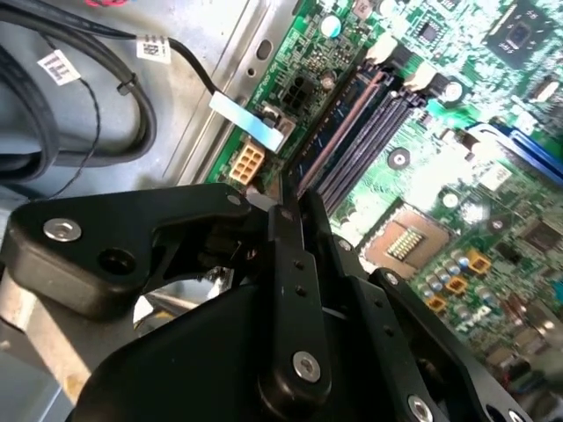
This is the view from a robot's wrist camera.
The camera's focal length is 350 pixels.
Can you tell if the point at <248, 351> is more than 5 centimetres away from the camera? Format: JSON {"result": true}
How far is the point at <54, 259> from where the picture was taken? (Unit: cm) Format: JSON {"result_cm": 6.2}
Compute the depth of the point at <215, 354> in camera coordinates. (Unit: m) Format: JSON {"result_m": 0.065}
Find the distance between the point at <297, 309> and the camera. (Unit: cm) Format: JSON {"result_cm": 7.6}
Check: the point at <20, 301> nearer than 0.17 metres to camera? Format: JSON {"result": true}
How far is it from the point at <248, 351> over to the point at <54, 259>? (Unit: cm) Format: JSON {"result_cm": 4.0}
